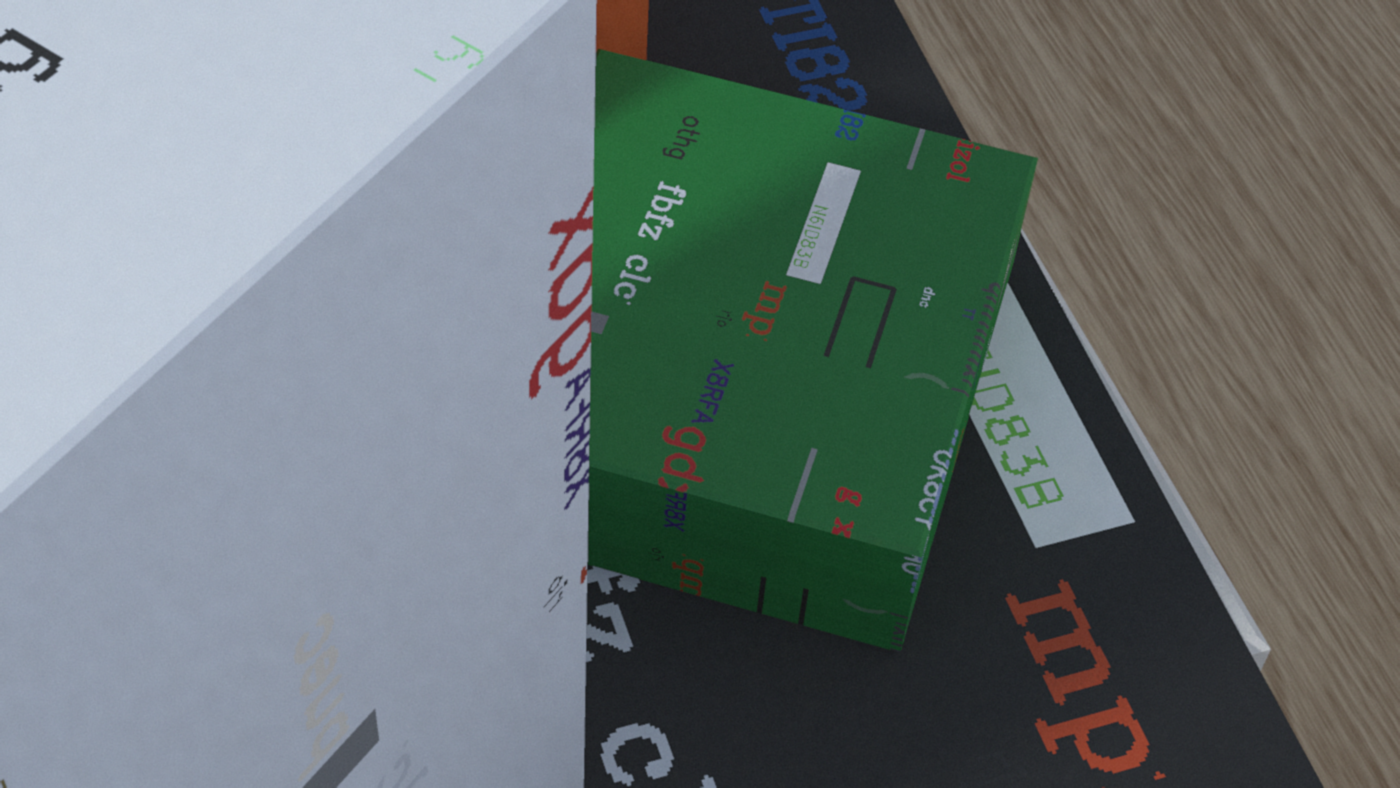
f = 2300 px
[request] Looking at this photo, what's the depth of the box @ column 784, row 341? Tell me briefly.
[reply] 0.359m, roughly.
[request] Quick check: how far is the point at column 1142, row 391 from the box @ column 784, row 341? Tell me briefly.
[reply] Looks like 1.132m.
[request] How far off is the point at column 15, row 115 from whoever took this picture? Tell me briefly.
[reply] Roughly 0.198m from the viewpoint.
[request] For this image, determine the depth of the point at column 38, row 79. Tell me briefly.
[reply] 0.200m or so.
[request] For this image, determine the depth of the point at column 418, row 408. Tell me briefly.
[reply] Looks like 0.227m.
